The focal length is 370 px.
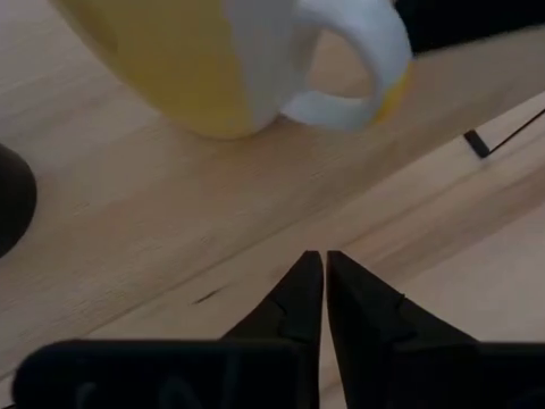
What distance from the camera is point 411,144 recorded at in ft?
0.537

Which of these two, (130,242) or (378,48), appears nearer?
(378,48)

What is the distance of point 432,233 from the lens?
0.968 feet

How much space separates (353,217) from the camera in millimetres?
303

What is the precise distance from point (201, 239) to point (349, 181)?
6.8 centimetres

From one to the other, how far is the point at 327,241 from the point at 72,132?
0.196m

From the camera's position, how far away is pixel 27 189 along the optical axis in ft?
0.529

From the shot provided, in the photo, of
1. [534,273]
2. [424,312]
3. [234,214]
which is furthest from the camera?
[534,273]

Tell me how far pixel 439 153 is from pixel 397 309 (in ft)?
0.923

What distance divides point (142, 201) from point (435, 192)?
241mm

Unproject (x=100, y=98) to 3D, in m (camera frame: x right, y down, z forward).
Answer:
(-0.081, -0.050, 0.178)

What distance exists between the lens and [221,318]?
0.944ft

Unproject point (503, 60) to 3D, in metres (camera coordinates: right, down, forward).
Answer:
(0.111, -0.069, 0.171)

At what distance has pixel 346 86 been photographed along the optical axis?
0.171 metres

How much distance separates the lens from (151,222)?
0.159 meters

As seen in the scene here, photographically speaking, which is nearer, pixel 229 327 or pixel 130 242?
pixel 130 242

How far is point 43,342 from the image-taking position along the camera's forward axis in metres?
0.149

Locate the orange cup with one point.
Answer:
(199,57)
